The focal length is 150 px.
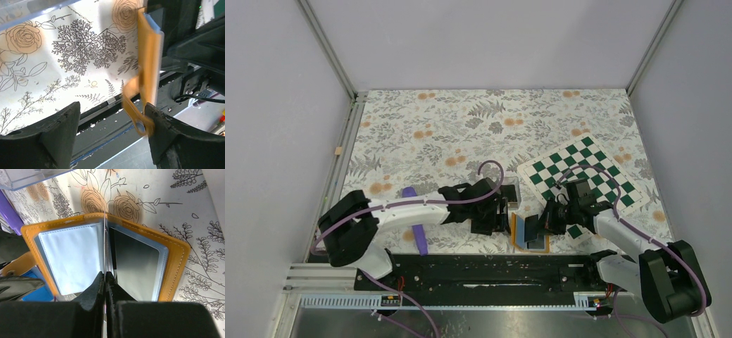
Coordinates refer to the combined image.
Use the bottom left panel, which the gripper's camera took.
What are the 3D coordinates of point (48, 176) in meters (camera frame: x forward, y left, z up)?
(0.107, 0.046, 0.055)

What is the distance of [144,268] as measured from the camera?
0.135 metres

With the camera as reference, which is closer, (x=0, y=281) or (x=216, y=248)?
(x=216, y=248)

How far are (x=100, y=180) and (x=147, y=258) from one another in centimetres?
7.6

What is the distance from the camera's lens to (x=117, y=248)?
0.147 m

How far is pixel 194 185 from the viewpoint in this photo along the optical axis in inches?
3.26

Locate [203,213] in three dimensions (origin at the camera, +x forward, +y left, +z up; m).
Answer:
(0.087, -0.051, 0.023)

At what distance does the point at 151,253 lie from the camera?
0.123m

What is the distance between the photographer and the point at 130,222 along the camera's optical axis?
12.8cm

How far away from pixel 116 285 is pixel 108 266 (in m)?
0.057

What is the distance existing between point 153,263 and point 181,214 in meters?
0.045

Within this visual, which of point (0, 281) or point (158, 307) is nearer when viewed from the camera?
point (158, 307)

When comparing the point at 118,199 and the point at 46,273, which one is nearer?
the point at 118,199

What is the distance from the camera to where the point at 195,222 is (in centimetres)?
9.3

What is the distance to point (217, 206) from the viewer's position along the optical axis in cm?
8.0

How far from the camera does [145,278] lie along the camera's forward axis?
0.459 feet

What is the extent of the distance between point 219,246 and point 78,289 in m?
0.142

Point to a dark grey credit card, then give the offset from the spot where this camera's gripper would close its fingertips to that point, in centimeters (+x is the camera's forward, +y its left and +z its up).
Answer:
(134, 263), offset (-0.8, -2.7, 1.0)
